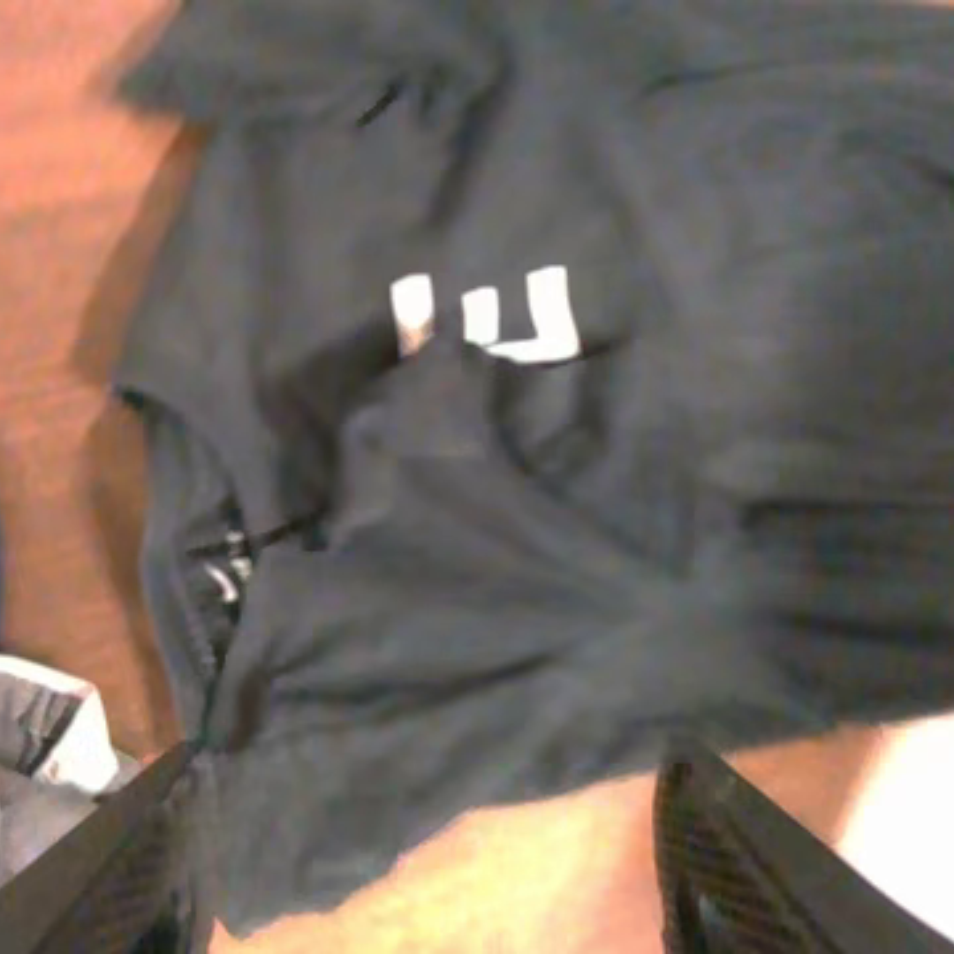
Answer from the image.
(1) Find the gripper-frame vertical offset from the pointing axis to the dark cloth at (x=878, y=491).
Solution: 0.118 m down
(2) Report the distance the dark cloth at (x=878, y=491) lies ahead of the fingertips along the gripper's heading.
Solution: 0.303 m
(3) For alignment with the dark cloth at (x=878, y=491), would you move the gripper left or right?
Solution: right
